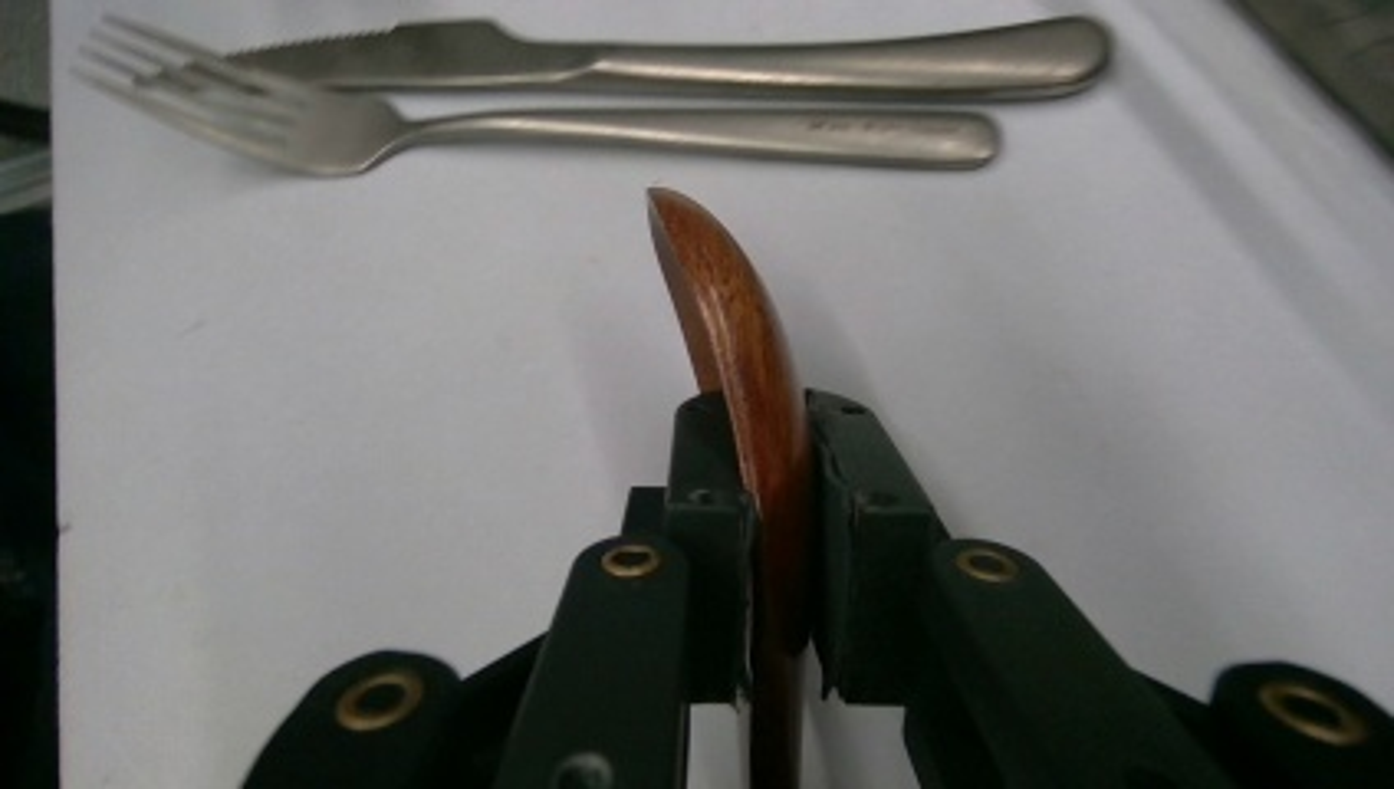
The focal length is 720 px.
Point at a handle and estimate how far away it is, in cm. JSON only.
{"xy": [1043, 57], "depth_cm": 14.3}
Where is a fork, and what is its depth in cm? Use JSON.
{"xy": [320, 133], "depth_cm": 16.4}
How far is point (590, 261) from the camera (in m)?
0.145
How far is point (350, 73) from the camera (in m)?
0.170
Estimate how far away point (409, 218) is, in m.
0.155
